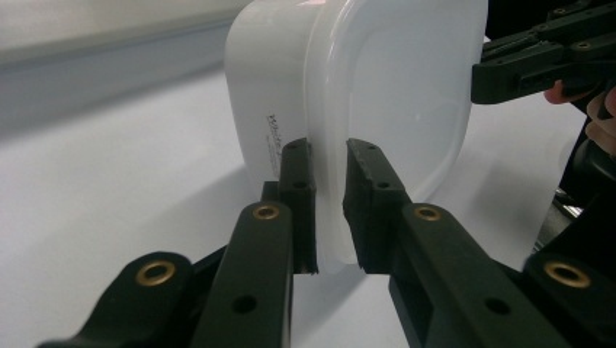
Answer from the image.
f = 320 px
Input: Which has the larger distance to the camera, the surface at column 132, row 54 or the surface at column 323, row 321?
1) the surface at column 132, row 54
2) the surface at column 323, row 321
Output: 1
Input: Determine the distance from the surface at column 58, row 181 to the surface at column 188, row 155.
1) 18.7 cm
2) 3.7 cm
3) 6.3 cm
4) 10.9 cm
Output: 3
Input: Need depth of the surface at column 188, row 155 from the camera.
1) 30.3 cm
2) 18.8 cm
Output: 2
